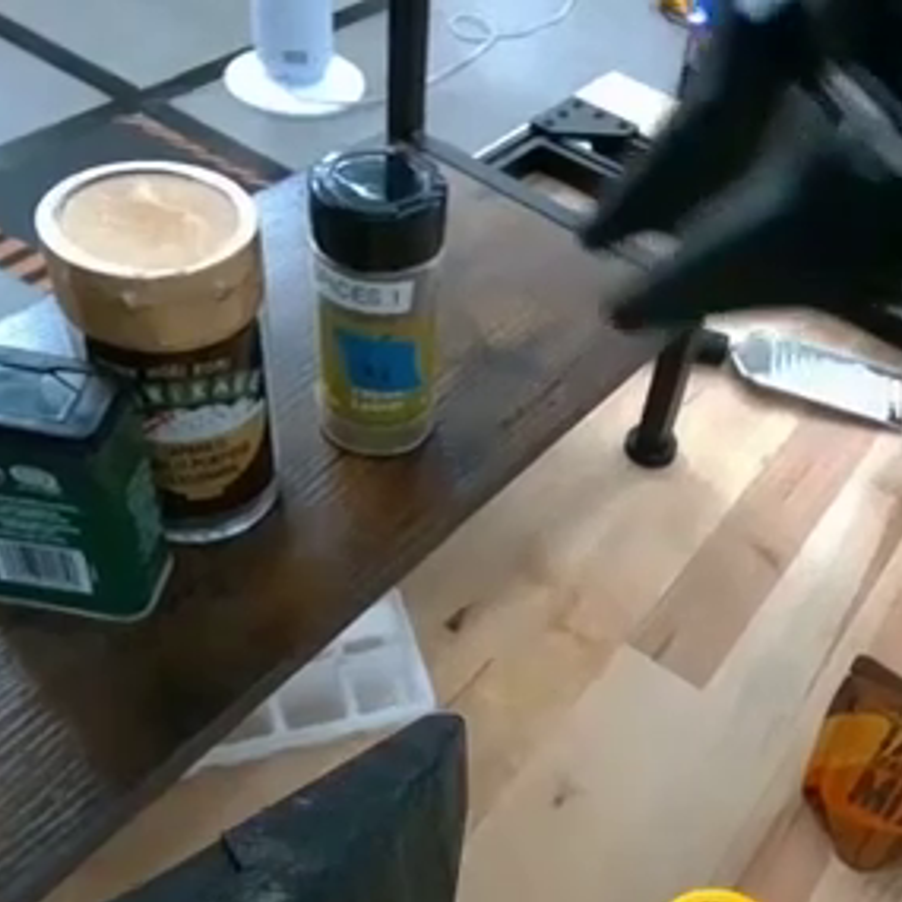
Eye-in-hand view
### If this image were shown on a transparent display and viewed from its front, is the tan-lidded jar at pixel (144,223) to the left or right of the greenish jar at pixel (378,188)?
left

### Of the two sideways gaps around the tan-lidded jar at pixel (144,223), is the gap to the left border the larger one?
no

